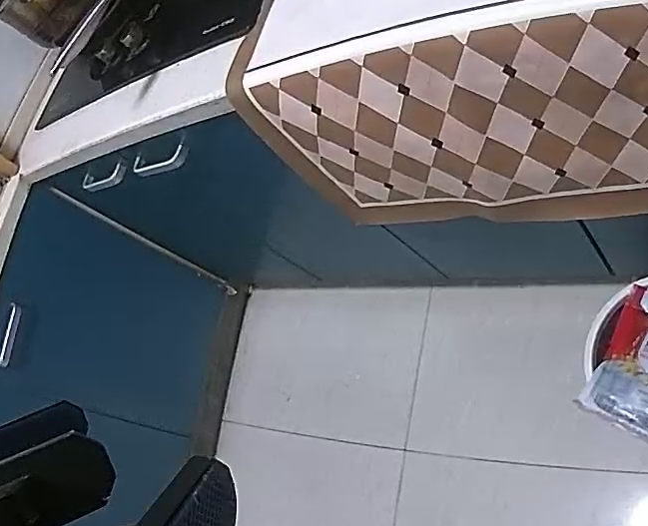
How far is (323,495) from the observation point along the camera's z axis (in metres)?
1.35

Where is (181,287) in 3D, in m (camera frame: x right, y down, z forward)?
(-0.370, 0.060, 1.558)

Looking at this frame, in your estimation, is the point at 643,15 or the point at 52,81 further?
the point at 52,81

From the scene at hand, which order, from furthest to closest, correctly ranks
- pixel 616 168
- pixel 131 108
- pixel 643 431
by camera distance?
1. pixel 131 108
2. pixel 643 431
3. pixel 616 168

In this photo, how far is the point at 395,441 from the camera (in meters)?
1.29

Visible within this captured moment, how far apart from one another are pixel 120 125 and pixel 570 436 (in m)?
0.96

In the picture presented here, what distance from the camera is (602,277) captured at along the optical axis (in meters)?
1.07

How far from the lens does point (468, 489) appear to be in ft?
3.75

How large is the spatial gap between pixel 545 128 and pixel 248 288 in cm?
123.0

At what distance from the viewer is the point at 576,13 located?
1.534 ft

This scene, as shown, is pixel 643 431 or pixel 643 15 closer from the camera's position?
pixel 643 15

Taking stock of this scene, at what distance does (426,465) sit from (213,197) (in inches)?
26.93

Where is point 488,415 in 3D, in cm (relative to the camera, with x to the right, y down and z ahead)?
(32.3, 30.8, 117.8)

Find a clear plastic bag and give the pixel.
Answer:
[631, 401]

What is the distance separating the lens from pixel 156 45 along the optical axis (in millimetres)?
964

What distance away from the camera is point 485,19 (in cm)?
52.2

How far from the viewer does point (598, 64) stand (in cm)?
50.5

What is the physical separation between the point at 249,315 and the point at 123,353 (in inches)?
16.60
